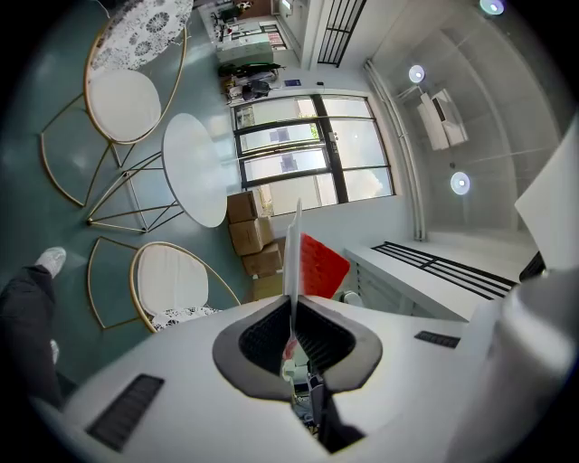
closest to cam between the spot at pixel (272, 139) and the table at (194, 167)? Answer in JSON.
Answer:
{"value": "table at (194, 167)"}
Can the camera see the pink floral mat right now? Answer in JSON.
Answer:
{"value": false}
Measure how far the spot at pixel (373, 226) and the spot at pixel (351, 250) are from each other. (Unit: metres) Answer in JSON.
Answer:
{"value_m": 0.96}
